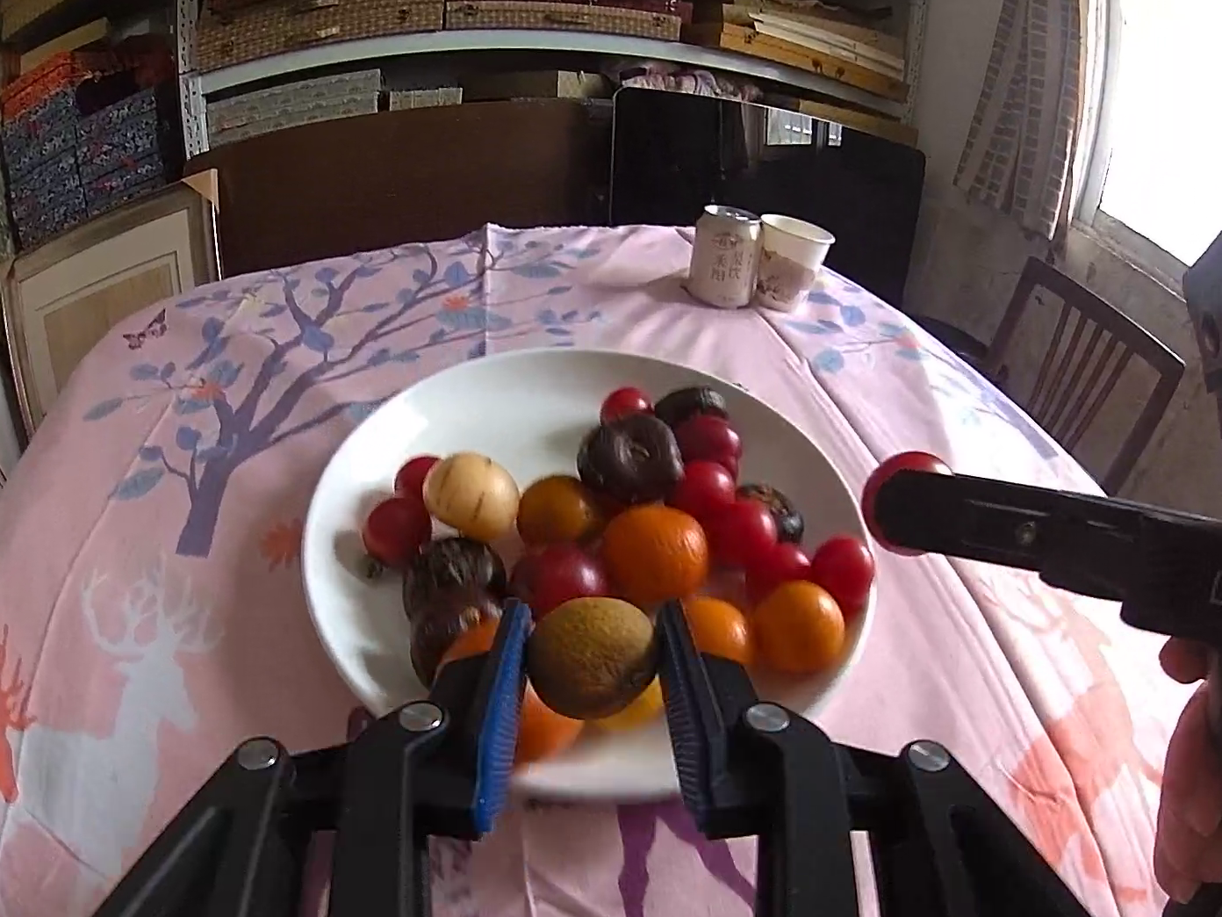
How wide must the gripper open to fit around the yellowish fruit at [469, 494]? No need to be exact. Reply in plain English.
It's about 0.04m across.
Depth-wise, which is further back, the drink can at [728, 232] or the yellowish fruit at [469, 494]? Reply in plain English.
That would be the drink can.
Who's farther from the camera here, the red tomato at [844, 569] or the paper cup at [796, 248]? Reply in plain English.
Farther: the paper cup
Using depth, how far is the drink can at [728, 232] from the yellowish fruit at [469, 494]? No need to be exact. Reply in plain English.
Estimated: 0.37m.
